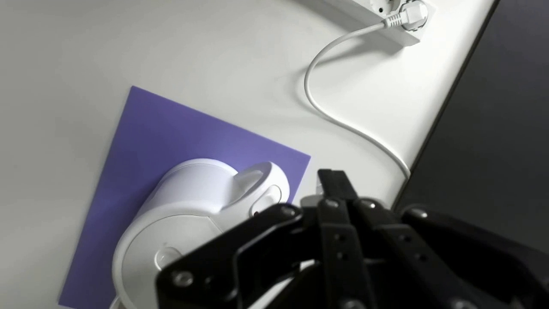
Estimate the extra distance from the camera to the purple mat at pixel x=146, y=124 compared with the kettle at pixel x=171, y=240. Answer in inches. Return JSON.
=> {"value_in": 6.0}
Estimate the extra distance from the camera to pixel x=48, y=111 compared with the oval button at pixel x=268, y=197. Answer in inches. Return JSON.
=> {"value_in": 4.6}
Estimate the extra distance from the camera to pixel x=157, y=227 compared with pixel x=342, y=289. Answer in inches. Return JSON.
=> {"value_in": 7.4}
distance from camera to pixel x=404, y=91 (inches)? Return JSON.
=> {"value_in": 17.9}
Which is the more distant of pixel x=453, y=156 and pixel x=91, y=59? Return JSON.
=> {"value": "pixel x=453, y=156"}
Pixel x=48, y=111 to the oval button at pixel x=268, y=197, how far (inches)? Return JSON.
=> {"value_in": 12.6}
